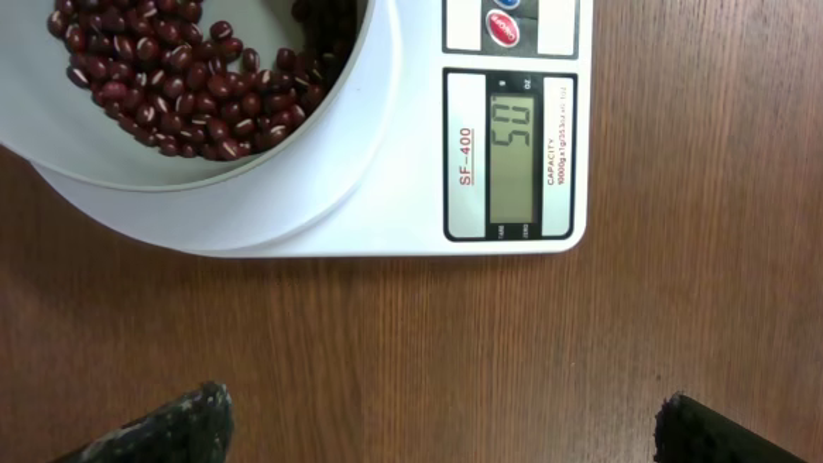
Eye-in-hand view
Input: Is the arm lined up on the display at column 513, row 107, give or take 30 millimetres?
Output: no
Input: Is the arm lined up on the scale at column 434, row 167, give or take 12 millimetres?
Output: no
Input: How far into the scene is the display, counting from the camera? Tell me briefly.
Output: Depth: 186 millimetres.
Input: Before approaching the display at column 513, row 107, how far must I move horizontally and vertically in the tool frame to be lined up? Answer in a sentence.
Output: Move 25 millimetres to the right and 44 millimetres up.
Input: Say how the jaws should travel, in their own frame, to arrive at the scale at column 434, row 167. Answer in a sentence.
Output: In gripper coordinates, the offset from the fingertips to the scale at column 434, row 167 is 7 millimetres to the left, 23 millimetres up and 110 millimetres forward.
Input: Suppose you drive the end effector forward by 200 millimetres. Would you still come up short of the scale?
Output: no
